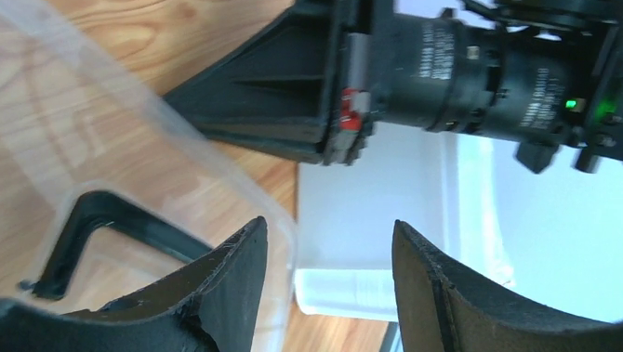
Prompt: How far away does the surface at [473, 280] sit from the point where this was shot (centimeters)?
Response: 8.9

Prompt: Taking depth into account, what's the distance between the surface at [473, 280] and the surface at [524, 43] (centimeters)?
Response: 14.8

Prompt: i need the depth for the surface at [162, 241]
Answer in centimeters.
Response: 19.3

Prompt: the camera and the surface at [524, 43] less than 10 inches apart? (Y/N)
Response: Y

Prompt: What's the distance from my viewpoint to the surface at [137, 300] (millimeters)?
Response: 78

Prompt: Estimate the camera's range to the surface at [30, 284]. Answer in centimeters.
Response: 14.4

